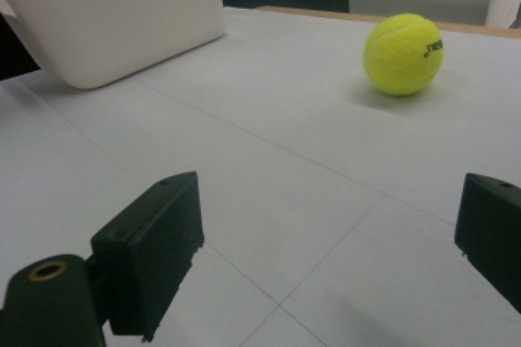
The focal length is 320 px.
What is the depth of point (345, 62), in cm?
36.0
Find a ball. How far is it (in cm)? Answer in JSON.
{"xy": [404, 48], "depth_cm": 24.4}
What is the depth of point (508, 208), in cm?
7.8
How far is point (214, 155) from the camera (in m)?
0.250
